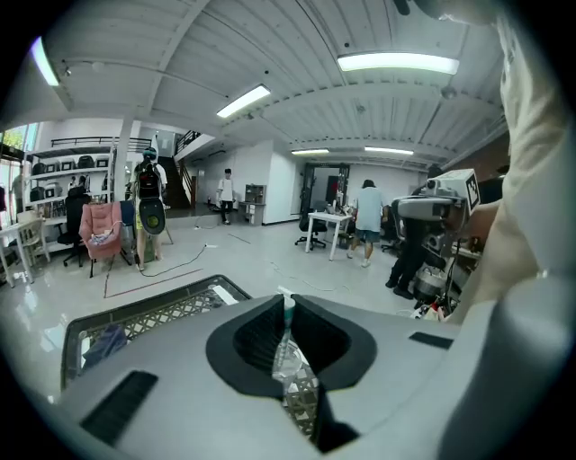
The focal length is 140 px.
Prompt: As seen in the photo, which lies farther from the camera: the surface at (181, 214) or the straw at pixel (286, 309)?
Response: the surface at (181, 214)

Prompt: Out of the surface at (291, 210) and the surface at (249, 162), which one is the farther away?
Response: the surface at (291, 210)

Prompt: Estimate the true distance between the surface at (249, 162) and the straw at pixel (286, 309).
Response: 16.3 feet

Prompt: What's the depth of the surface at (336, 267) in this frame?
Response: 7.0 feet

